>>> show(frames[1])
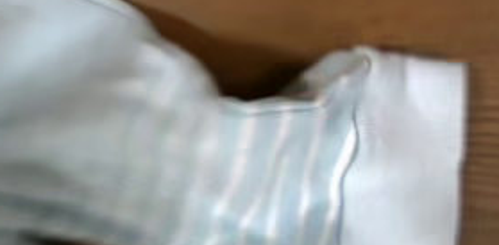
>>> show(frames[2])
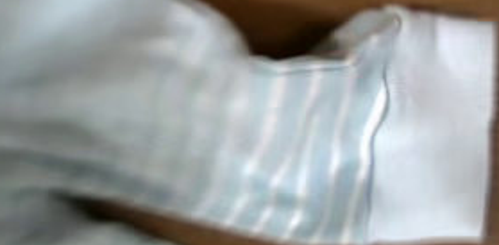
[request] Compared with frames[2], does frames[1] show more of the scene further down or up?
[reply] Up.
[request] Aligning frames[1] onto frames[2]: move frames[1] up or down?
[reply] Up.
